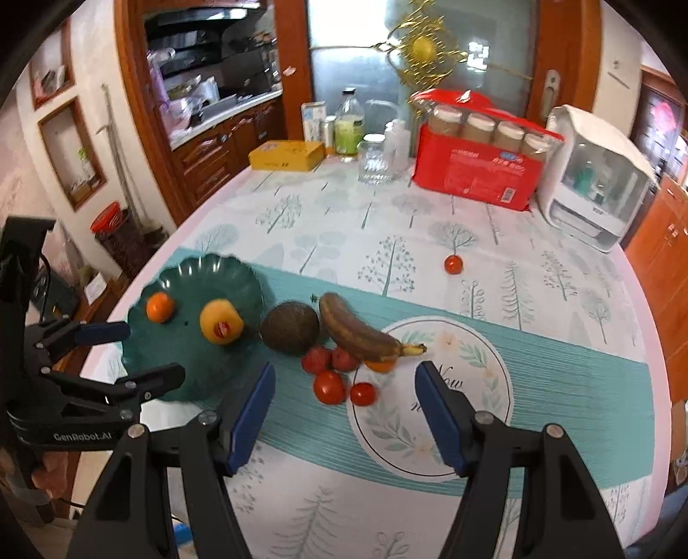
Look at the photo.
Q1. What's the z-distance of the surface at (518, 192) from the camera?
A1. 454 mm.

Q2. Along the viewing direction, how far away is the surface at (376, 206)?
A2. 489 mm.

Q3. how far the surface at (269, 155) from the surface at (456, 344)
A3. 609 mm.

